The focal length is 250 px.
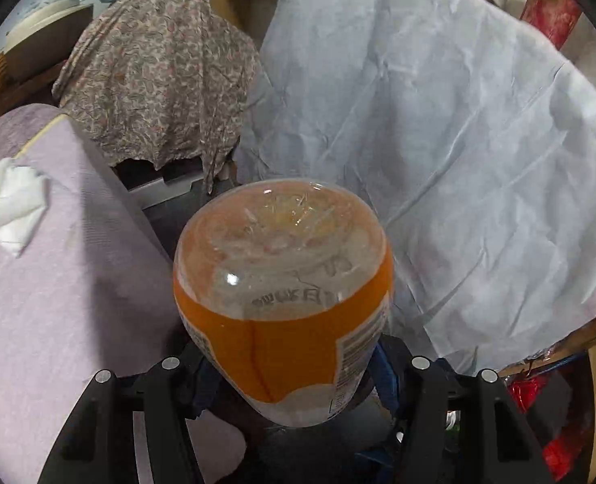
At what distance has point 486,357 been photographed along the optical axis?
23.7 centimetres

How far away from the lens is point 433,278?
27.8cm

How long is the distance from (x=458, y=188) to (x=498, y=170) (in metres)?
0.054

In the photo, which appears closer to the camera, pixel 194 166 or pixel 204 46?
pixel 204 46

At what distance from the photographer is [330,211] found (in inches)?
3.12

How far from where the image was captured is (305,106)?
39.4 cm

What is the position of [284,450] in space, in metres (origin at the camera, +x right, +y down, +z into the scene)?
(-0.046, 0.712, 0.629)

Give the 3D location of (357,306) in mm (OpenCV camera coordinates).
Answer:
(15, 16, 60)

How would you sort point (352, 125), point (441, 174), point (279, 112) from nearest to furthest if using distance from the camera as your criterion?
point (441, 174)
point (352, 125)
point (279, 112)

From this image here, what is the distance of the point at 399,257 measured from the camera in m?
0.323

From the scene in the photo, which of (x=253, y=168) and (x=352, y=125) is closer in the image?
(x=352, y=125)

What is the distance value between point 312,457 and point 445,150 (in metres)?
0.953

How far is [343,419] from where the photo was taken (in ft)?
2.332

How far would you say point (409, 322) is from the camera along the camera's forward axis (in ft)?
1.067

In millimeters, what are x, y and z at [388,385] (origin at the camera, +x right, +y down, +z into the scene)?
(31, 48, 70)

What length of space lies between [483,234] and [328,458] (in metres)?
0.889

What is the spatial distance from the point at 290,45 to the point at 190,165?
0.638 m

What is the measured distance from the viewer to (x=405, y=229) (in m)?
0.306

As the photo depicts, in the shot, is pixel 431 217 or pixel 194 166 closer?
pixel 431 217

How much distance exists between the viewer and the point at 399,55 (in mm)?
232

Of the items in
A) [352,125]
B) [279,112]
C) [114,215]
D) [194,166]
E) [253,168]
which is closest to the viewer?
[114,215]

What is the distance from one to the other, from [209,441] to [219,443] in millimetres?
15

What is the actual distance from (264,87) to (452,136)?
1.350 feet
